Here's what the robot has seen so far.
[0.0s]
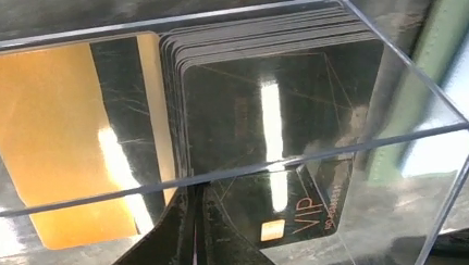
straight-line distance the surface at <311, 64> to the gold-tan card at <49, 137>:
8.0 cm
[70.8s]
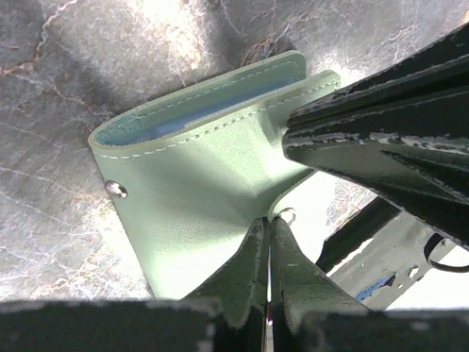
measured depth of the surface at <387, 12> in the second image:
14.6 cm
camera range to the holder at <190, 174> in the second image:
12.3 cm
